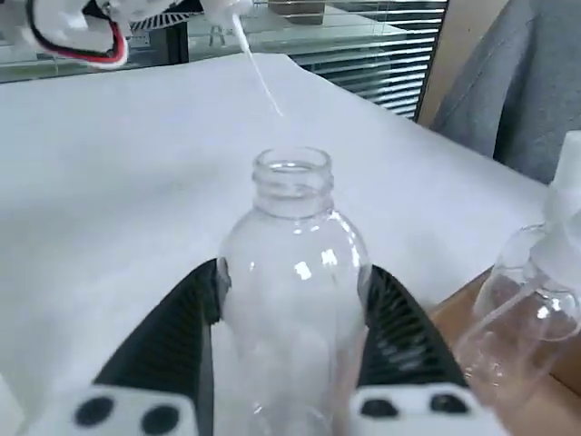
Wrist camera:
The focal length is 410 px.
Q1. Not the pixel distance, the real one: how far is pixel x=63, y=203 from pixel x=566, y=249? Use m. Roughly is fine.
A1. 0.35 meters

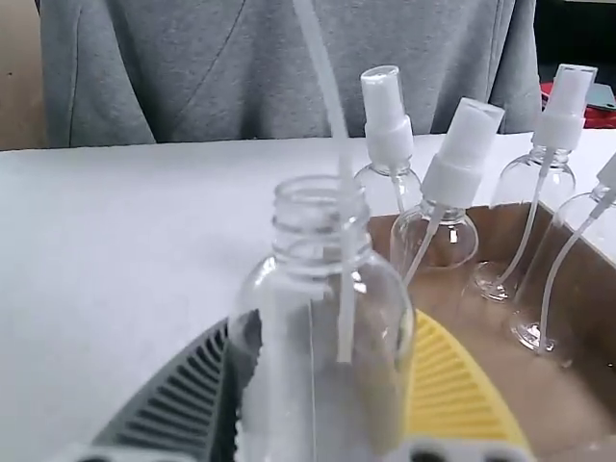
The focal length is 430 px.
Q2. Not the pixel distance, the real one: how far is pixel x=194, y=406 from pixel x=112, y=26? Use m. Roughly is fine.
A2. 0.42 meters

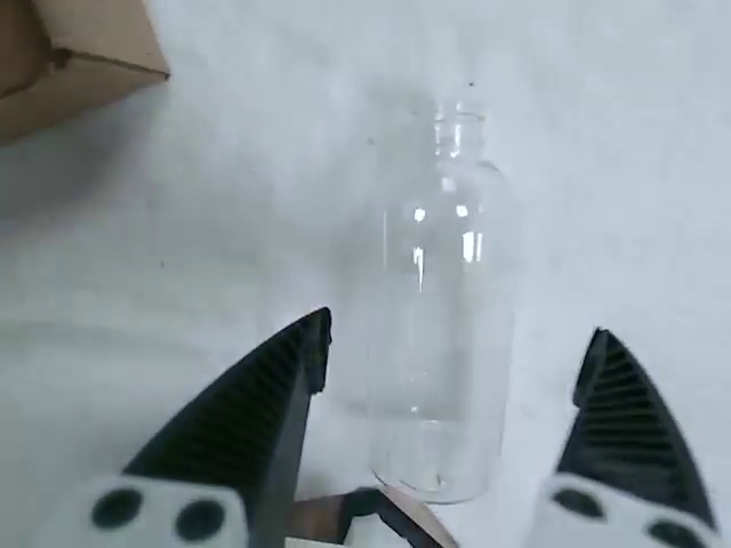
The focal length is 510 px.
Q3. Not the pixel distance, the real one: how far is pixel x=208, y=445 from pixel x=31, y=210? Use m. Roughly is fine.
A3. 0.13 meters

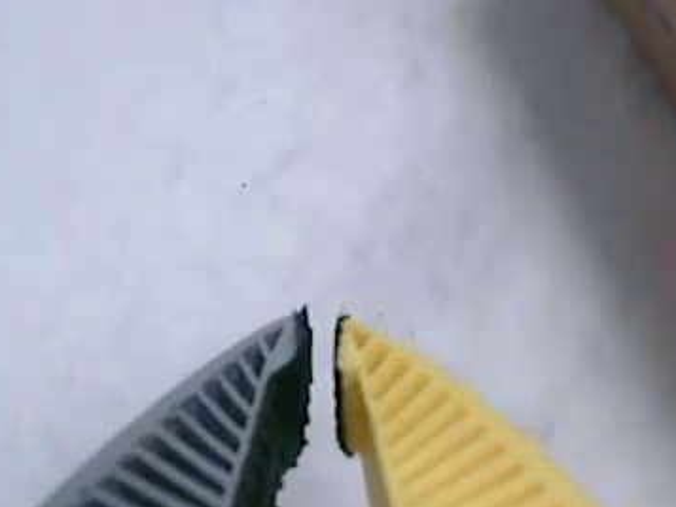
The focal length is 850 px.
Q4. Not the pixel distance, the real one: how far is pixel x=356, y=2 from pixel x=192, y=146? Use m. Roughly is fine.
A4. 0.06 meters

